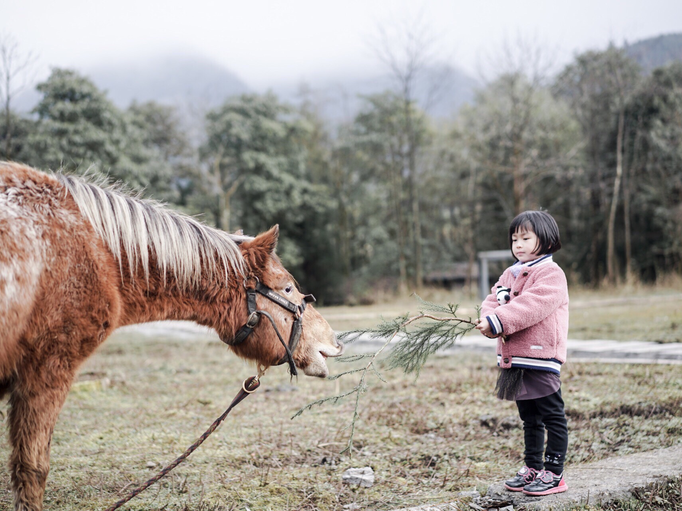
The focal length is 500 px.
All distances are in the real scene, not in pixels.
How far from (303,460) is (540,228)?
7.50 ft

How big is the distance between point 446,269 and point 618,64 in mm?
12869

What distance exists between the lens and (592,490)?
2552mm

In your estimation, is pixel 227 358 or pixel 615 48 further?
pixel 615 48

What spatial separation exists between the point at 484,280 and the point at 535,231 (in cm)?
1548

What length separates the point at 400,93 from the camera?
82.9 feet

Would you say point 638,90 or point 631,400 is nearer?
point 631,400

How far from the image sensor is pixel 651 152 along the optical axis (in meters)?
21.9

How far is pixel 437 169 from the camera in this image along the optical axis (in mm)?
29638

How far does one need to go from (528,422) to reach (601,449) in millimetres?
1201

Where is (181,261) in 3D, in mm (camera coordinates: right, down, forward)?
(-862, 31, 2731)

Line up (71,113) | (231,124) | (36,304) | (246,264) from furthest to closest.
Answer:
(231,124) → (71,113) → (246,264) → (36,304)

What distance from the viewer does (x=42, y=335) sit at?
2.22 meters

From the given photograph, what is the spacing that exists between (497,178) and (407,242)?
5.70 metres

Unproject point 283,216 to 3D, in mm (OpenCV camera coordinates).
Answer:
(-3353, -2295, 29575)

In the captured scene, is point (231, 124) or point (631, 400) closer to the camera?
point (631, 400)

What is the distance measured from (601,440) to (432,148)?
2609cm

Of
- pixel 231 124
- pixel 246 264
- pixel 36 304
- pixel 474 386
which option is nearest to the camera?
pixel 36 304

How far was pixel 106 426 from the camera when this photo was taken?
469 cm

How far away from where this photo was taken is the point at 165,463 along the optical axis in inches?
143

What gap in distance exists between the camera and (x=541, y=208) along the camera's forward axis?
9.90 ft

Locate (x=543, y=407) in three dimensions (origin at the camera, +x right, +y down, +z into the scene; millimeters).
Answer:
(1086, 816, 2664)

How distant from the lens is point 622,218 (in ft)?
78.5
